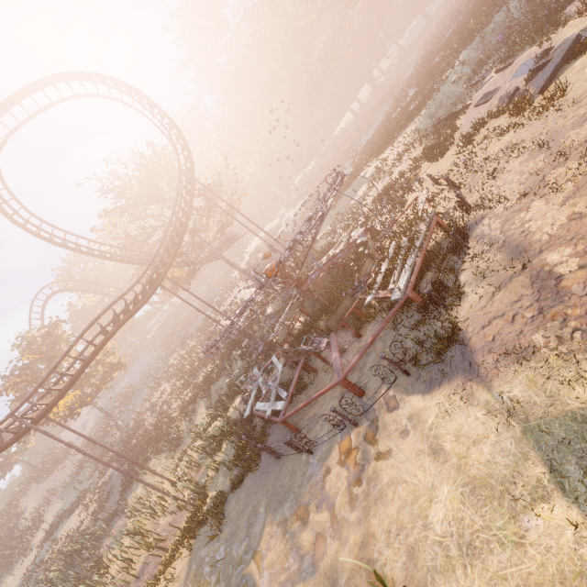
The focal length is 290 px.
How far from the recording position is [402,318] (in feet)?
29.4

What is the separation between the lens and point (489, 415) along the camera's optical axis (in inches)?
197

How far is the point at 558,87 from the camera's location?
9703 millimetres

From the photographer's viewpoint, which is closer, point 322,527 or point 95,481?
point 322,527

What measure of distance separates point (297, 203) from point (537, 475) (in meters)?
53.9

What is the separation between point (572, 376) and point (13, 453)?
6251cm

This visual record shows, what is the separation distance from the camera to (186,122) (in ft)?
193

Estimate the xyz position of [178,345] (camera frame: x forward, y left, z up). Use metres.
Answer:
(45.88, 17.99, -8.10)

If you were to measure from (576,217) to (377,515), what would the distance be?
7146 mm

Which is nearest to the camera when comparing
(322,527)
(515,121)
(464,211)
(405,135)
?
(322,527)

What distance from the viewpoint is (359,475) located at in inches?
273

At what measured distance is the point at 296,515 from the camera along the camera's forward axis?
783 centimetres

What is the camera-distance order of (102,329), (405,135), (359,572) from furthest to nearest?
(405,135) → (102,329) → (359,572)

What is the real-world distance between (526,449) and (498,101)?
1562 cm

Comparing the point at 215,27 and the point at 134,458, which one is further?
the point at 215,27

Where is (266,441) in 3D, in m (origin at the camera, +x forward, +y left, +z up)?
(12.13, 1.12, -6.12)

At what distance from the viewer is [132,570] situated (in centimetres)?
1514

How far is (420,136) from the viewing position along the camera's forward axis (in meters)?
19.2

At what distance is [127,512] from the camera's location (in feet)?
69.5

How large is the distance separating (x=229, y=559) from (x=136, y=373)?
172 ft

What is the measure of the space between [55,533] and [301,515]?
130ft

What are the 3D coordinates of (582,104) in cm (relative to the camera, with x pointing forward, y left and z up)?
(838, -826, 540)

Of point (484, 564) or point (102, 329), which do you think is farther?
point (102, 329)
